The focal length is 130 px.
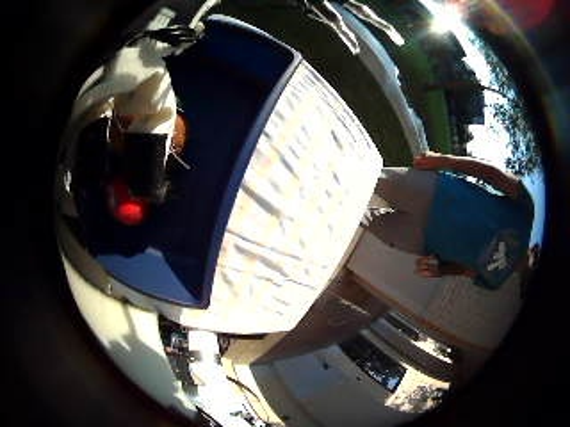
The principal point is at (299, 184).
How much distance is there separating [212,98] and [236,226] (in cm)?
22.9

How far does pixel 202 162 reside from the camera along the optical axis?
7.10 inches

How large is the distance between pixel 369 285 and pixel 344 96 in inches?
90.95

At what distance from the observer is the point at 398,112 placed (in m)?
1.765

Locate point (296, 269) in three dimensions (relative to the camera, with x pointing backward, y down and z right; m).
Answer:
(-0.314, 0.187, -0.002)

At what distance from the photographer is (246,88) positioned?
0.187 m

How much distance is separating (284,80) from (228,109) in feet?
0.362

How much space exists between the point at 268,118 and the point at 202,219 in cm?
18.8

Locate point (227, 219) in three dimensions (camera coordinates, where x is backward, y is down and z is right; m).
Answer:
(-0.132, 0.026, -0.075)

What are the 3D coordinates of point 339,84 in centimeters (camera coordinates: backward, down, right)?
(-111.9, -119.4, 45.0)

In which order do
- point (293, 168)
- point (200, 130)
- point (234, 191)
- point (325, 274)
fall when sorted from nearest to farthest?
point (234, 191) < point (200, 130) < point (293, 168) < point (325, 274)

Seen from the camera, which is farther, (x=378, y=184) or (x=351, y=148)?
(x=378, y=184)

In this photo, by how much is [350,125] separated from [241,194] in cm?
32.6

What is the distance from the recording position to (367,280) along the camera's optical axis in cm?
135.8

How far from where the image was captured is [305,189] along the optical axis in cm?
28.8

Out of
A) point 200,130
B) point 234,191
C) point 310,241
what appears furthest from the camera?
point 310,241

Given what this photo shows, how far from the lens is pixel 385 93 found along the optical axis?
1537 millimetres

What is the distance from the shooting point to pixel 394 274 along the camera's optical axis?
114.9 centimetres

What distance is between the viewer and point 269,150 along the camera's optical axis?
23.6 centimetres

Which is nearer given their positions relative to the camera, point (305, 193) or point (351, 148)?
point (305, 193)

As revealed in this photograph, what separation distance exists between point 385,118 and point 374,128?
1.409 feet

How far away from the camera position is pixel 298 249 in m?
0.305

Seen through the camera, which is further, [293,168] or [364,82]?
[364,82]
